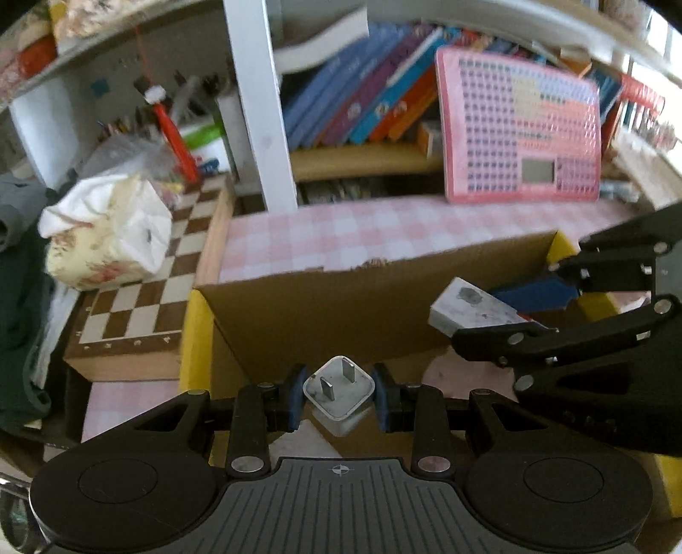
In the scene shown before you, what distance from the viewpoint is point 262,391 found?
9.9cm

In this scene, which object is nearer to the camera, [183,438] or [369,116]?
[183,438]

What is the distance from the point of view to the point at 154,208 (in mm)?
269

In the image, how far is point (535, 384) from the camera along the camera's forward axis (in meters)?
0.09

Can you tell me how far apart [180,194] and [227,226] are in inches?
3.07

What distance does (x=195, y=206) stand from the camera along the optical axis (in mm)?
342

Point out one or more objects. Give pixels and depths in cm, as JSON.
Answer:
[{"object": "cardboard box", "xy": [298, 293], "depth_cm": 18.0}]

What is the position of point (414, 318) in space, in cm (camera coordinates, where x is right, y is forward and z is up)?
(4.9, 21.5, -1.6)

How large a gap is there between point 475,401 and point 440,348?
0.556 feet

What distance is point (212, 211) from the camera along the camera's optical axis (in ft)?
1.09

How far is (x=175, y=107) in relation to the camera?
0.36 metres

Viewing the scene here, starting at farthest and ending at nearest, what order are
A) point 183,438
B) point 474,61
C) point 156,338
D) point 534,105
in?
point 534,105, point 474,61, point 156,338, point 183,438

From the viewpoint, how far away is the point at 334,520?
46 mm

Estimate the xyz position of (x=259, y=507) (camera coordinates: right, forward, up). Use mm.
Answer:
(-15, 48, -39)

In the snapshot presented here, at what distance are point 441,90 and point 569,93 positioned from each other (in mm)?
233

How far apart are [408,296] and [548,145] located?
14.86 inches

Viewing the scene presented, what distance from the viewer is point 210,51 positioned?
1.385 feet
